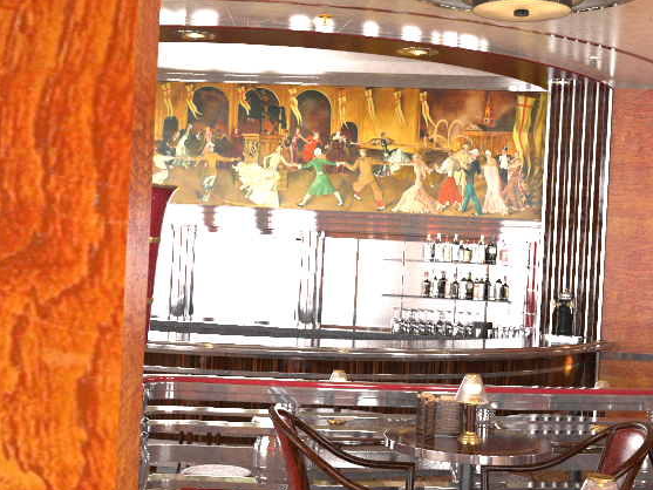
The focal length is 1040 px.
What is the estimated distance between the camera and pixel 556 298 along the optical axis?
10614 millimetres

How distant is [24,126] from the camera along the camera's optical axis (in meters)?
1.56

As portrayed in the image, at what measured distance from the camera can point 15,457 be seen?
5.10ft

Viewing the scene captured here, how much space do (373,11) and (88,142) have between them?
6.46 m

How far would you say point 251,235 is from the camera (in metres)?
11.3

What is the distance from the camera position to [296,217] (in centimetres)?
1105

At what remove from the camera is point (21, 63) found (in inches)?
61.3

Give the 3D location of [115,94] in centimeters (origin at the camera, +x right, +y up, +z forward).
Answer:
(-32, 23, 156)

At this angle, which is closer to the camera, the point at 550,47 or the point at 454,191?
the point at 550,47

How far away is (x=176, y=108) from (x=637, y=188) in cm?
488

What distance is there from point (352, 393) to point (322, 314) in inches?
276

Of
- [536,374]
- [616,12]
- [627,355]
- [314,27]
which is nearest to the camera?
[616,12]

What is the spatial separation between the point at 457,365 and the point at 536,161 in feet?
9.84

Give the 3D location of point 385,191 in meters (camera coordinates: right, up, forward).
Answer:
(0.62, 0.56, 10.98)

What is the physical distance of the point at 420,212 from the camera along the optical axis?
10.9 m

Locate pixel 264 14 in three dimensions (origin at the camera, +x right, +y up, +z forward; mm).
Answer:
(-482, 1785, 8072)

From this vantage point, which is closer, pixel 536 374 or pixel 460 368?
pixel 460 368

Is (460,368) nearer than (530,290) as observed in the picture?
Yes

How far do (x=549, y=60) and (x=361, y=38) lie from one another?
189 cm

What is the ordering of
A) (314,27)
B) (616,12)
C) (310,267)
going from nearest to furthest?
(616,12) < (314,27) < (310,267)

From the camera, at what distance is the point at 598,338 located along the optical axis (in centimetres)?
1039

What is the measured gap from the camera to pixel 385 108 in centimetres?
1099

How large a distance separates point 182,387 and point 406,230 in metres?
6.93
